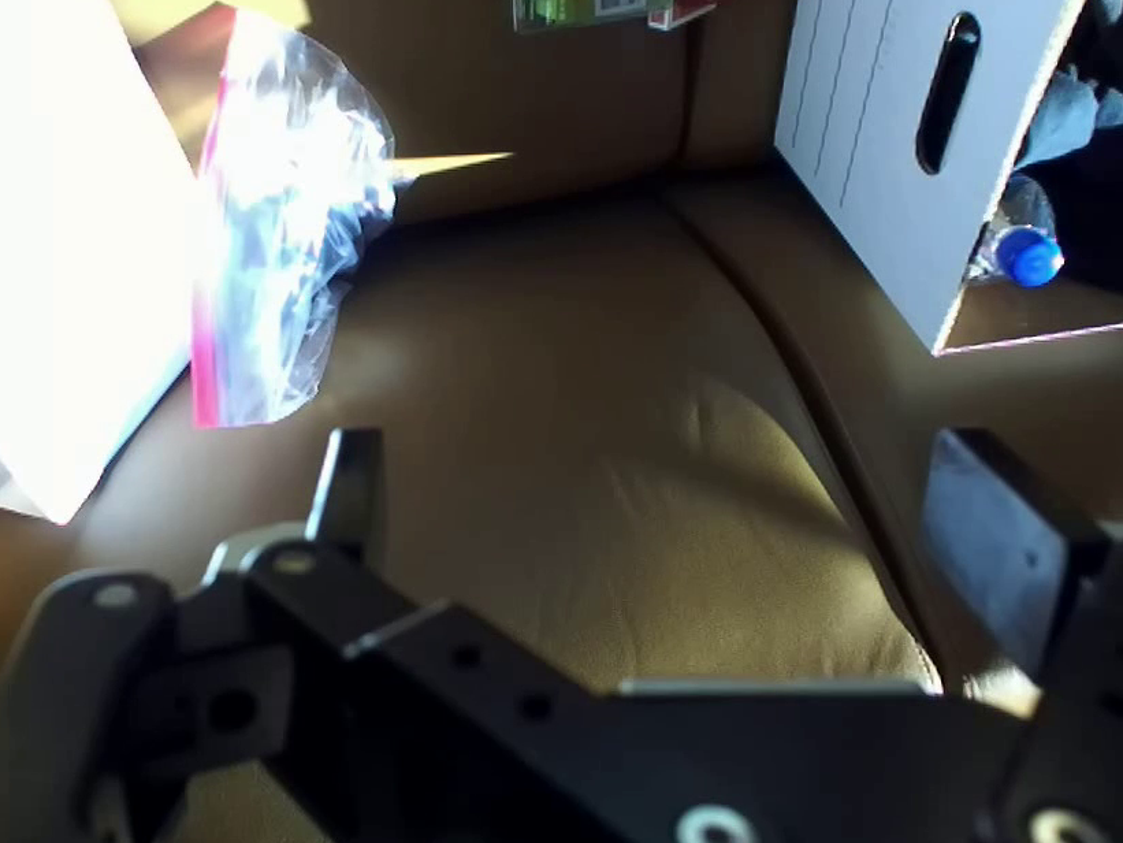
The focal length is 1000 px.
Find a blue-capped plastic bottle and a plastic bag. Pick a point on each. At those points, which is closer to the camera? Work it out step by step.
Blue-capped plastic bottle: at (1019, 255), depth ~ 61.3 cm
Plastic bag: at (301, 145), depth ~ 67.6 cm
Depths: 61.3 < 67.6
Answer: blue-capped plastic bottle
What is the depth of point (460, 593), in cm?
60.4
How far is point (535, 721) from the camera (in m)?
0.08
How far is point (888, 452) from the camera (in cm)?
68.6
